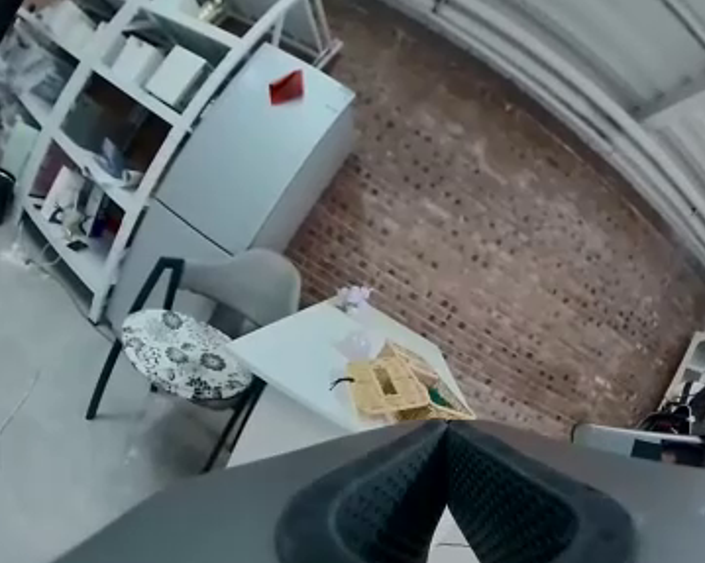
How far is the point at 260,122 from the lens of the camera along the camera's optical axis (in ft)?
3.99

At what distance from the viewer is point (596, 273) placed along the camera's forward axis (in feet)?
5.41

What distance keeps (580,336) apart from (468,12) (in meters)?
2.38

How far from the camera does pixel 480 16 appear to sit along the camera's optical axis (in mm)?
1352

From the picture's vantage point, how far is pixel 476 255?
5.718 feet

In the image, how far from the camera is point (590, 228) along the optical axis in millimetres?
1634

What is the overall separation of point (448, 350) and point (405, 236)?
0.78m

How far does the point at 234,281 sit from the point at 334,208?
844 mm

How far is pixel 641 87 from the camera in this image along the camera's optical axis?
3.691 ft

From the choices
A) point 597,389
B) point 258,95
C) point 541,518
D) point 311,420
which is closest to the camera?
point 541,518

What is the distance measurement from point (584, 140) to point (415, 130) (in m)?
1.28

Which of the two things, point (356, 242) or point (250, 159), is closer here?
point (250, 159)

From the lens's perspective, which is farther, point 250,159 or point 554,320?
point 554,320

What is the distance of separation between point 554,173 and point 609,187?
51.1cm

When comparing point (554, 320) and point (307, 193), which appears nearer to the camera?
point (307, 193)

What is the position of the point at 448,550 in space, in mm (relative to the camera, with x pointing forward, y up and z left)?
(717, -858, -240)

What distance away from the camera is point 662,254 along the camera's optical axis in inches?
61.21

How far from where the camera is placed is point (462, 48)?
1.67 metres

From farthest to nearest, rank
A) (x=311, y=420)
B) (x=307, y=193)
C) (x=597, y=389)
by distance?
(x=597, y=389) → (x=307, y=193) → (x=311, y=420)

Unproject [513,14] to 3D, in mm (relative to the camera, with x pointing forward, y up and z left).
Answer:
(1401, 1878, -966)

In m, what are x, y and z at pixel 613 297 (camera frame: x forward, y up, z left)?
(1.643, -0.133, -1.914)

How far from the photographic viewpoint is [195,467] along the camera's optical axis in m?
1.09

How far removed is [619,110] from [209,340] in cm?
237.3
